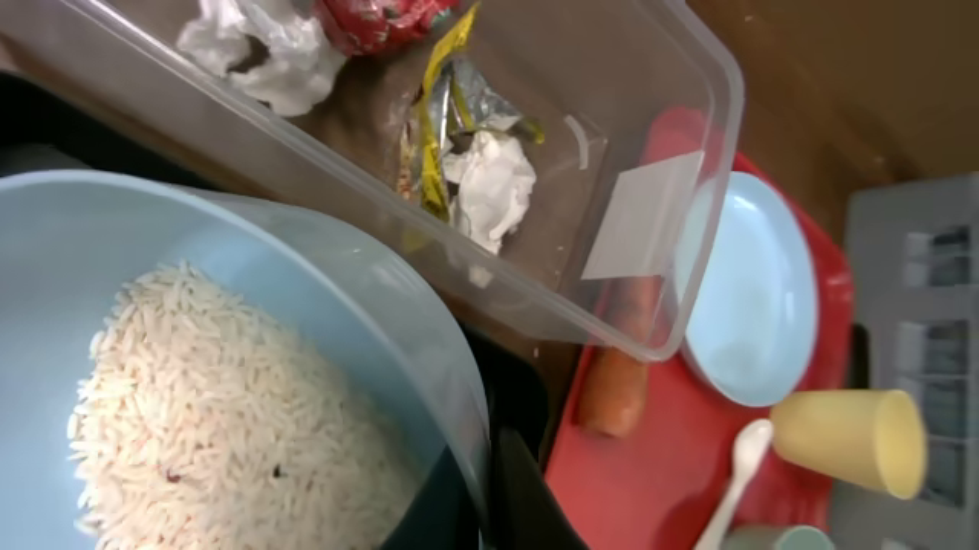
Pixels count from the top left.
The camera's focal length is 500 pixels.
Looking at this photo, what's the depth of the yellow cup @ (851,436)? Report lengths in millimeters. 344 millimeters.
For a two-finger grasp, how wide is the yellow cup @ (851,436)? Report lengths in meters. That'd be about 0.064 meters.
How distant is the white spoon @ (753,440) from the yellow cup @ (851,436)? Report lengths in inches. The distance is about 2.5 inches.
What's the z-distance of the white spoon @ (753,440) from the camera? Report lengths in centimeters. That's 37.9 centimeters.
